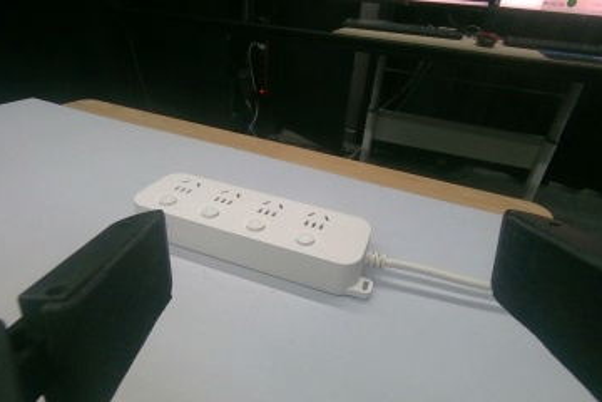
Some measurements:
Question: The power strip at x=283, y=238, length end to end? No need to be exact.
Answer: 193 mm

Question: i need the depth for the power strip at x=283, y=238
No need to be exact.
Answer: 281 mm

